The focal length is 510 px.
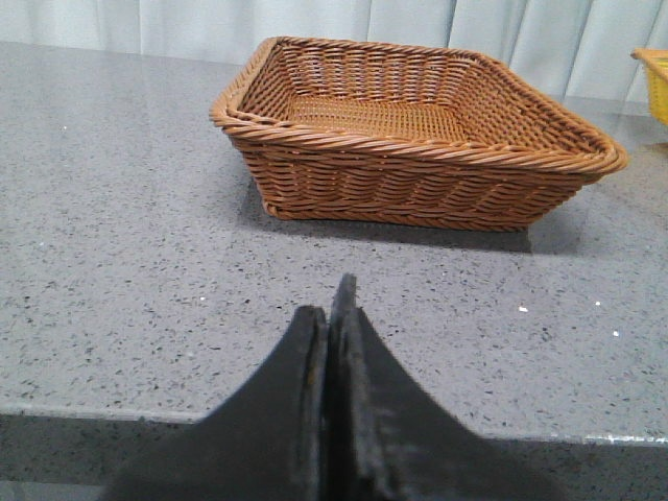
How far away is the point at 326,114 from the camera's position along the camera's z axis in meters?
0.514

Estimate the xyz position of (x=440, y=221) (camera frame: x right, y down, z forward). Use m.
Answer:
(0.067, -0.004, 0.323)

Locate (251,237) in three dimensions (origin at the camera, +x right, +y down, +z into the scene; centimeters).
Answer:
(-4.9, 0.6, 30.1)

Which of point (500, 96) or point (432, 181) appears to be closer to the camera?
point (432, 181)

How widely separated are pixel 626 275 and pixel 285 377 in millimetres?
284

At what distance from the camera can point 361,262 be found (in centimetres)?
28.7

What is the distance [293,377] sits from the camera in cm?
8.3

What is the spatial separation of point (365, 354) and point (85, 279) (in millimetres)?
203

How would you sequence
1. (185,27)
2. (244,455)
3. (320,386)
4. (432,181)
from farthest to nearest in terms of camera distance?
(185,27) → (432,181) → (320,386) → (244,455)

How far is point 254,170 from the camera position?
29.8cm

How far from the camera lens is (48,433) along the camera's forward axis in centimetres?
18.2

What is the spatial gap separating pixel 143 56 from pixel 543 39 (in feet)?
1.854

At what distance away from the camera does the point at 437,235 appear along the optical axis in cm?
32.5

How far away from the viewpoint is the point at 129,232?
293 millimetres

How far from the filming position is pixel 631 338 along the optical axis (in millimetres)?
249

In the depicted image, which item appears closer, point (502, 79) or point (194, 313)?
point (194, 313)

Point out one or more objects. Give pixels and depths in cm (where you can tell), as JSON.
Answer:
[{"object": "brown wicker basket", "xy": [418, 137]}, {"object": "grey speckled stone table", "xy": [126, 262], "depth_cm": 26.6}]

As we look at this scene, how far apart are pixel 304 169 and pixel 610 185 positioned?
0.962 ft
